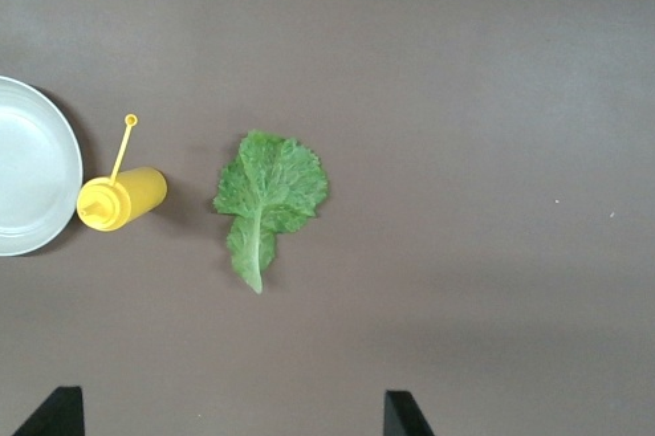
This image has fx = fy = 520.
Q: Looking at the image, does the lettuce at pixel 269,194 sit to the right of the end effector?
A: Yes
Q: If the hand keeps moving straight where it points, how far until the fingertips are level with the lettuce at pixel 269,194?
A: Estimated 40.1 cm.
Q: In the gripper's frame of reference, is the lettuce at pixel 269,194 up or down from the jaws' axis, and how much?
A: The gripper should go 3.7 cm up.
